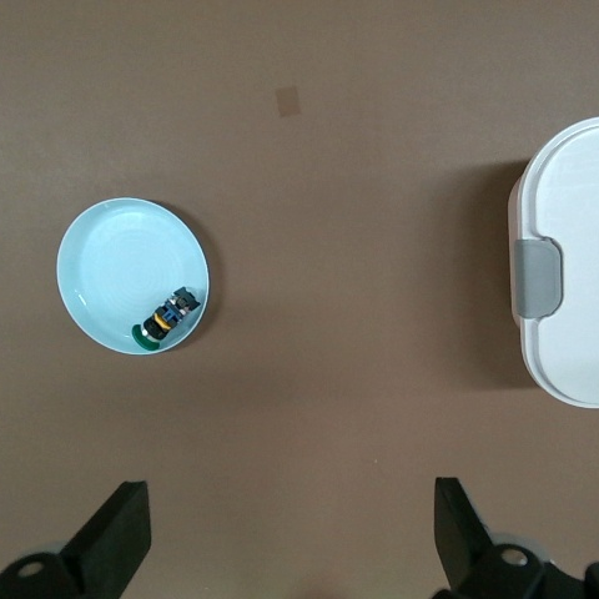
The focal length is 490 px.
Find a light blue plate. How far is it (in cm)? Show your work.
Location: (129, 252)
Edges: (76, 219), (189, 332)
Size in pixels = sqrt((189 - 76)**2 + (332 - 219)**2) = 160 px
True size ~ 18.5 cm
Depth = focal length * true size / size in pixels = 490 * 18.5 / 160 = 56.7 cm
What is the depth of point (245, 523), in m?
0.634
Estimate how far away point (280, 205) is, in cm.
54.8
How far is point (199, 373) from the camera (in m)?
0.598
